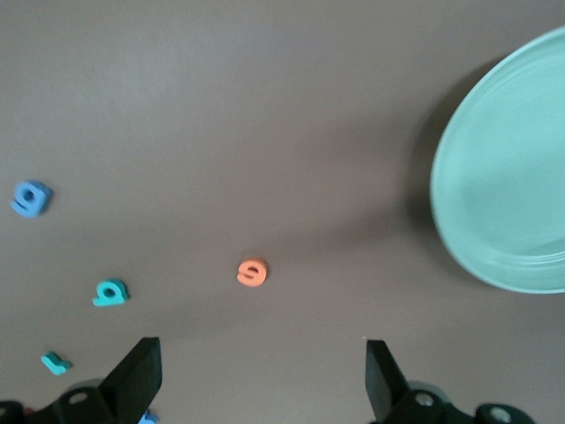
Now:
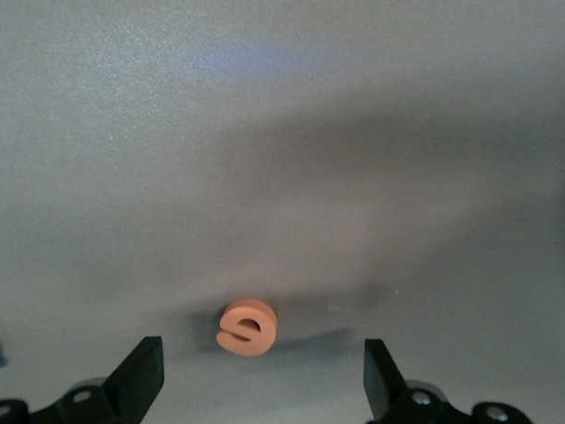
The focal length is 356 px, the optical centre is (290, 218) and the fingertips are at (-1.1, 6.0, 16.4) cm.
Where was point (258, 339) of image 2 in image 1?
[257, 276]
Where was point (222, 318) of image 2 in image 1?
[239, 267]
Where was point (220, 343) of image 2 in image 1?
[239, 280]
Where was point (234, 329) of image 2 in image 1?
[246, 272]
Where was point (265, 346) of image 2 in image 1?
[261, 280]
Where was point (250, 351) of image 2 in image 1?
[254, 283]
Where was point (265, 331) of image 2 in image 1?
[260, 272]
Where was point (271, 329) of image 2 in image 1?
[263, 272]
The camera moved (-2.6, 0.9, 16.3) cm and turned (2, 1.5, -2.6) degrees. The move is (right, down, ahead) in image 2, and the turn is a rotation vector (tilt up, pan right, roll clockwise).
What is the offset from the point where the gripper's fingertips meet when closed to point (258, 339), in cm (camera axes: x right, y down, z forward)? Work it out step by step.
Same point in image 1: (257, 276)
Lens distortion: small
Corrected for the turn = (257, 276) rotated by (-2, -1.5, 2.6) degrees = (244, 287)
Shift in y = 287 − 339 = -52 px
Pixels from centre = 287 − 218 = 69 px
Depth = (focal length × move down − pixels from centre × move ahead) / shift = (356 × 0.9 − 69 × 16.3) / (-52) = (320.4 − 1124.7) / (-52) = -804.3 / (-52) = 15.5 cm
Right of the camera = (x − centre x) × depth / focal length = (258 − 290) × 15.5 / 356 = -1.4 cm
Down from the camera = (y − centre y) × depth / focal length = (339 − 218) × 15.5 / 356 = 5.3 cm
Offset = (right, down, depth) − fingertips = (-1.4, 5.3, 15.5) − (-1.1, 6.0, 16.4) = (-0.3, -0.7, -0.9) cm
Would the fingertips close on that exact spot? yes
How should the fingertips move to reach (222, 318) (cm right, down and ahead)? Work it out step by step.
Same point in image 1: (239, 267)
Lens distortion: small
Corrected for the turn = (239, 267) rotated by (-2, -1.5, 2.6) degrees = (227, 277)
Shift in y = 277 − 318 = -41 px
Pixels from centre = 277 − 218 = 59 px
Depth = (focal length × move down − pixels from centre × move ahead) / shift = (356 × 0.9 − 59 × 16.3) / (-41) = (320.4 − 961.7) / (-41) = -641.3 / (-41) = 15.6 cm
Right of the camera = (x − centre x) × depth / focal length = (222 − 290) × 15.6 / 356 = -3.0 cm
Down from the camera = (y − centre y) × depth / focal length = (318 − 218) × 15.6 / 356 = 4.4 cm
Offset = (right, down, depth) − fingertips = (-3.0, 4.4, 15.6) − (-1.1, 6.0, 16.4) = (-1.9, -1.6, -0.8) cm
Would the fingertips close on that exact spot? maybe
